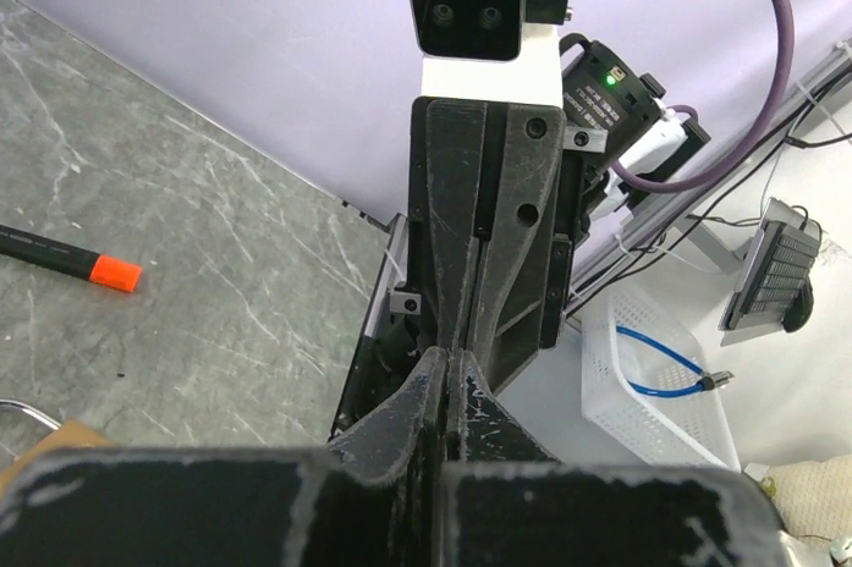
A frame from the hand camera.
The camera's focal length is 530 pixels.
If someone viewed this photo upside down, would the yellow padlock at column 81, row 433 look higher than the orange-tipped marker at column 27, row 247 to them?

Yes.

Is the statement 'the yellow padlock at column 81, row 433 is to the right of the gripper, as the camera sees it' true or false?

False.

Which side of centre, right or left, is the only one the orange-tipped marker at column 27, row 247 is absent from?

Right.

